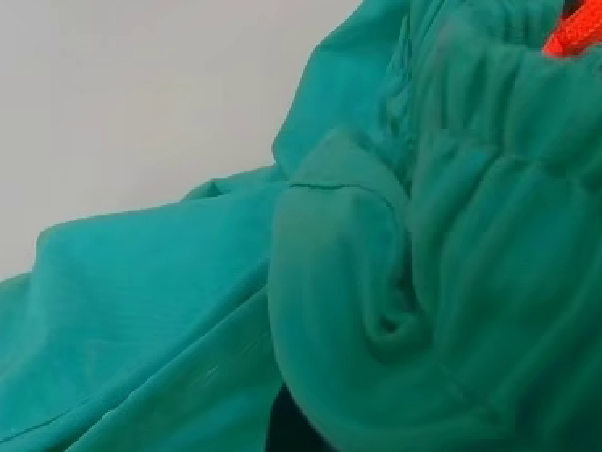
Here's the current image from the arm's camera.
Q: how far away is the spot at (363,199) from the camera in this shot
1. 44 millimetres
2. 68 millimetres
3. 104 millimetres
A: 2. 68 millimetres
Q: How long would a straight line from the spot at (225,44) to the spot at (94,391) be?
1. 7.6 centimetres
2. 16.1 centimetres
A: 2. 16.1 centimetres
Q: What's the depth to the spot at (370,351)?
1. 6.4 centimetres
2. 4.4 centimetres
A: 1. 6.4 centimetres
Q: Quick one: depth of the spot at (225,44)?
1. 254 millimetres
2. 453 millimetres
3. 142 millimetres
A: 1. 254 millimetres
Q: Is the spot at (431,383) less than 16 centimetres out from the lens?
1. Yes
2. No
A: 1. Yes
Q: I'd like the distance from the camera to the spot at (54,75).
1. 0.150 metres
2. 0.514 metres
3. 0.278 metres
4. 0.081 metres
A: 3. 0.278 metres
